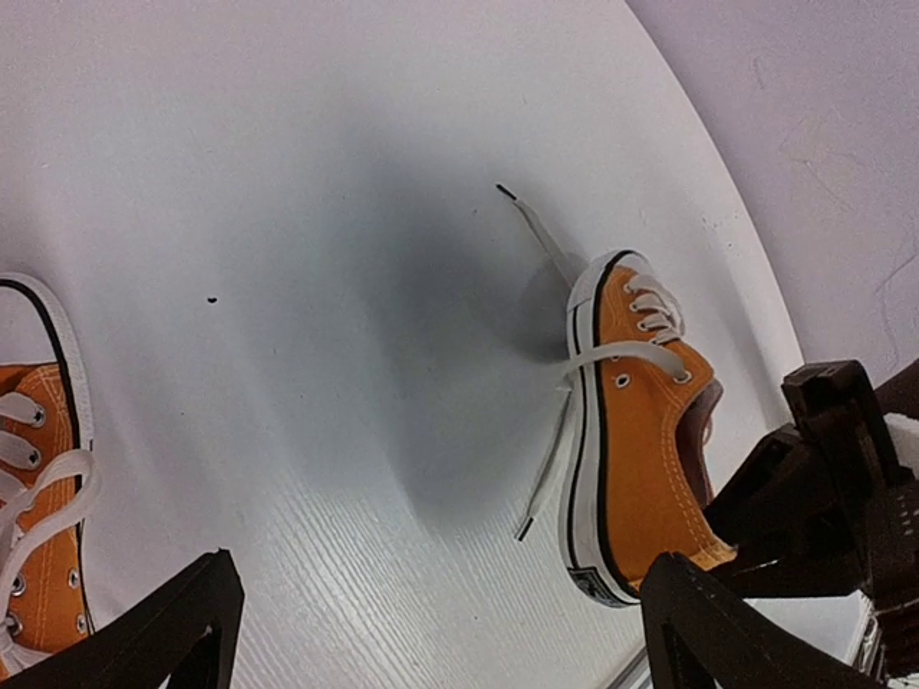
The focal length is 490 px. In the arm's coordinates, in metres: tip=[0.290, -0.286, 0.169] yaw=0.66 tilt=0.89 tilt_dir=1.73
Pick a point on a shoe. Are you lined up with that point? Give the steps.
Shoe: at (49, 474)
Where the gripper would land if it went straight down: (283, 521)
Error right in the picture ≈ -0.109 m
Error up in the picture ≈ 0.013 m
Picture right, in the arm's axes = (cos(yaw), sin(yaw)) = (cos(0.66), sin(0.66)) = (0.790, 0.613)
Picture up, in the arm's axes = (-sin(yaw), cos(yaw)) = (-0.613, 0.790)
Move = error right * picture right + error up * picture up = -0.109 * (0.790, 0.613) + 0.013 * (-0.613, 0.790) = (-0.094, -0.057) m
Target = tip + move = (0.290, -0.286) + (-0.094, -0.057) = (0.196, -0.343) m
Length of the move = sqrt((-0.094)^2 + (-0.057)^2) = 0.110 m
Lined up (within 0.02 m)? 0.110 >= 0.02, so no
